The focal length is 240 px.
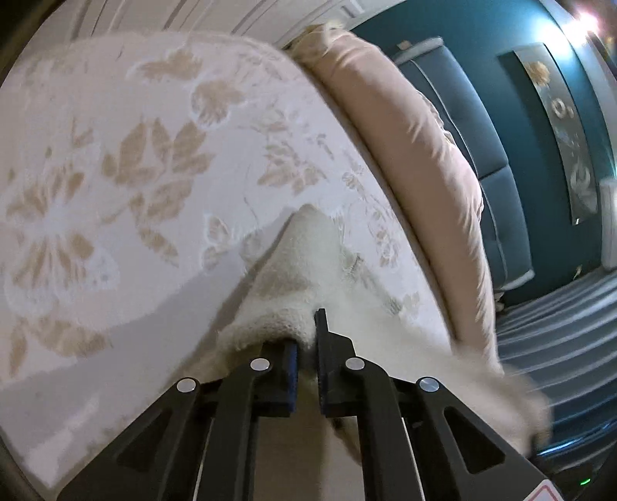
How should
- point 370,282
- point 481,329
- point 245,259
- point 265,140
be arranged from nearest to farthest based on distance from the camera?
1. point 245,259
2. point 265,140
3. point 370,282
4. point 481,329

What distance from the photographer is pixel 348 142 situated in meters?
0.441

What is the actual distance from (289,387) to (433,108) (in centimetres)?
144.1

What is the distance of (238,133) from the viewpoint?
0.214m

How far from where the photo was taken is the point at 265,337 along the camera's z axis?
3.92 inches

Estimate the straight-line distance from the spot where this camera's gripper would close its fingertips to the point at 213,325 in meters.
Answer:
0.068

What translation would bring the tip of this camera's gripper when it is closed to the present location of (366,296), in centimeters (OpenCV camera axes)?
(7.6, 1.4, 17.5)

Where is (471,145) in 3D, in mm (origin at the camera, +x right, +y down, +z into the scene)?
(1010, -706, 1098)

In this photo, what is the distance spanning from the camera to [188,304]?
0.456 feet

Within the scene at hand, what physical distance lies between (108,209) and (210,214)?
0.264 feet

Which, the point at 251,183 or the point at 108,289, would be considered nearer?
the point at 108,289

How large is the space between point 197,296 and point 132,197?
0.082 metres

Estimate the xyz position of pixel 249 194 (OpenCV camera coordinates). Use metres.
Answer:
(-0.054, -0.059, 0.206)

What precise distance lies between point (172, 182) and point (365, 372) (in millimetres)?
172

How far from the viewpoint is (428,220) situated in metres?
0.547

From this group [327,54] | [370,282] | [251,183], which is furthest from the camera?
[327,54]

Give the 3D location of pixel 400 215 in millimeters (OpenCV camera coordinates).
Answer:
(224, -108, 548)

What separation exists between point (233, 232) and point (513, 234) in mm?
1848

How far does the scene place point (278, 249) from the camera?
0.199m

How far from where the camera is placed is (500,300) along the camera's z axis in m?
1.581

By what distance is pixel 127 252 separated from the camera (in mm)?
115

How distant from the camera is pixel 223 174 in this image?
0.188 meters

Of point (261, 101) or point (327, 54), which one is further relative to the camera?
point (327, 54)

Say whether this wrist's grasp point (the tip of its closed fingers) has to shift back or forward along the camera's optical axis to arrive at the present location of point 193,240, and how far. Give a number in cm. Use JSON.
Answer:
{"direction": "forward", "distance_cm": 2.3}

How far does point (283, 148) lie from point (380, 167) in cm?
34.8

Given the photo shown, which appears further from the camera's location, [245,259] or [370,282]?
[370,282]

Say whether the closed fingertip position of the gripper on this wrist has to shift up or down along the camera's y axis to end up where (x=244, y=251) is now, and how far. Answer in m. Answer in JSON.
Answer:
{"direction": "up", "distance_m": 0.041}
